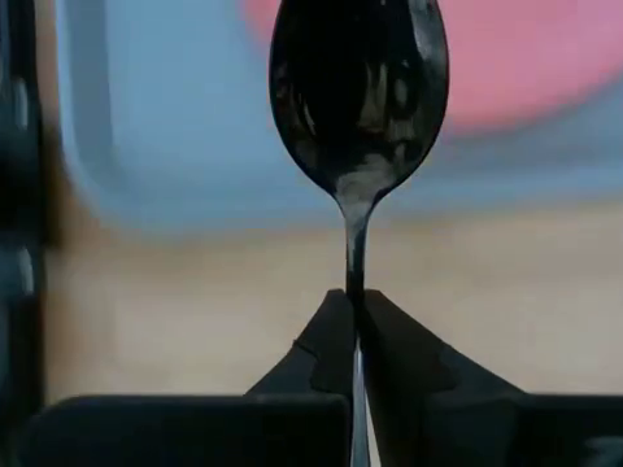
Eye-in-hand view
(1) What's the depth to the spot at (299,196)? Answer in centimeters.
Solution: 24.3 cm
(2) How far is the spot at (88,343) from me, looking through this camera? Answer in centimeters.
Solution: 28.9 cm
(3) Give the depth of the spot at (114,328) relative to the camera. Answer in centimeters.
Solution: 28.5 cm
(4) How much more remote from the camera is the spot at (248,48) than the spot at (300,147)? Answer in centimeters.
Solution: 16.7 cm
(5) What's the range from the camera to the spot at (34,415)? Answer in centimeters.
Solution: 28.9 cm
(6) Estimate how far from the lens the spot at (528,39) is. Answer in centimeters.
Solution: 22.0 cm
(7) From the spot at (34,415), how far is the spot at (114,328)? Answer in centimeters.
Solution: 8.7 cm
